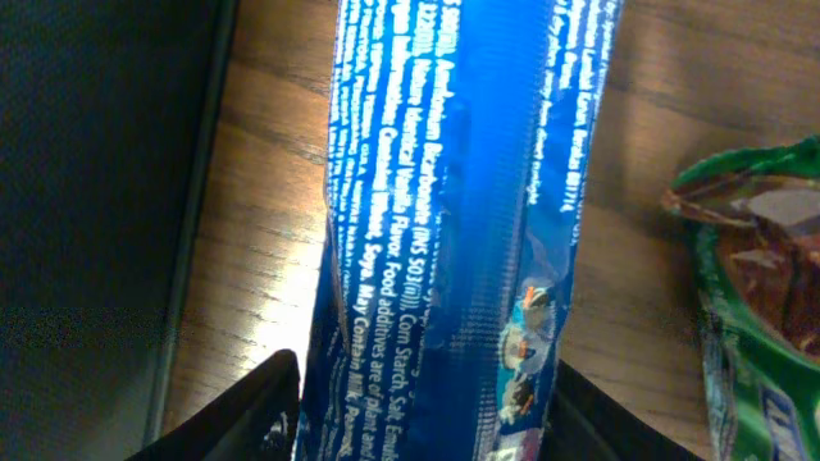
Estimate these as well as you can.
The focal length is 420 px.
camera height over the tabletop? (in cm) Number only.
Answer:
9.6
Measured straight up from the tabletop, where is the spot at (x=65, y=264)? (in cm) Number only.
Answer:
3.4
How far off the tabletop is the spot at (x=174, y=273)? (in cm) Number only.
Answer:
0.0
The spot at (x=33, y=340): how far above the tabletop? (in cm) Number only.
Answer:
3.8
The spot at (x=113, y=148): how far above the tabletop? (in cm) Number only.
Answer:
2.8
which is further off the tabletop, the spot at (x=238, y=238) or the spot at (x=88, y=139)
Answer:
spot at (x=88, y=139)
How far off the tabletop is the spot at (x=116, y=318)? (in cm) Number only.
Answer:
2.0
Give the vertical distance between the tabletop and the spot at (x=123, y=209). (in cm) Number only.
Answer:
2.3
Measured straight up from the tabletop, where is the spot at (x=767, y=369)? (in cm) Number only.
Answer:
2.2
